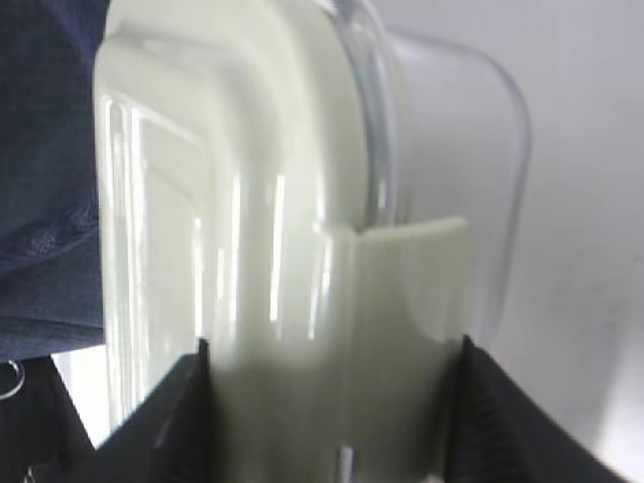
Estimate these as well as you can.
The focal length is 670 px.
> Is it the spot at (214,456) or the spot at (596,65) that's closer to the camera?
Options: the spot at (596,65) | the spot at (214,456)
the spot at (214,456)
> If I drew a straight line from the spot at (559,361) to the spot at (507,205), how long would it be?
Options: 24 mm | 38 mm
38 mm
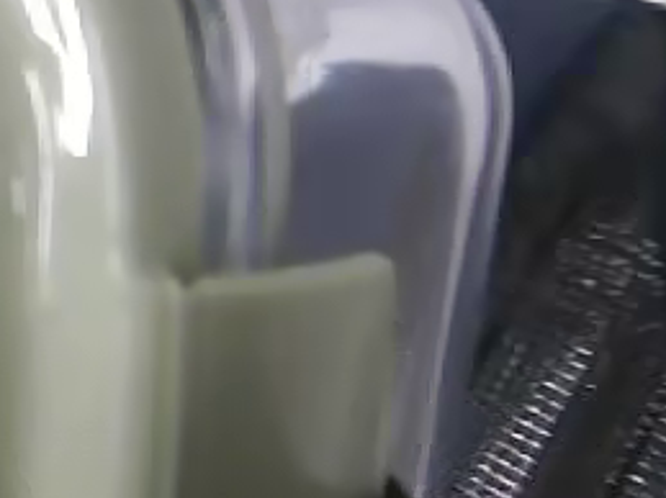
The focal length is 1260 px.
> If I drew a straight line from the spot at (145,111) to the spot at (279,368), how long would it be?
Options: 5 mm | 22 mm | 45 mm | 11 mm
22 mm
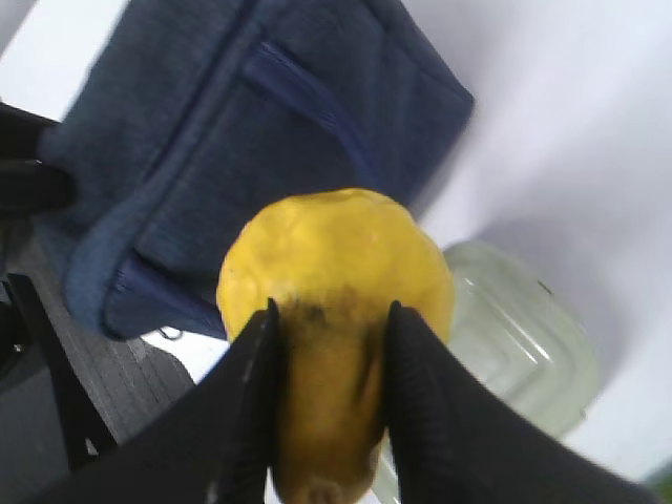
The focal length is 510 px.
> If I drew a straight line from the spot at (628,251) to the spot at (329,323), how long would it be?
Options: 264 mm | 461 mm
264 mm
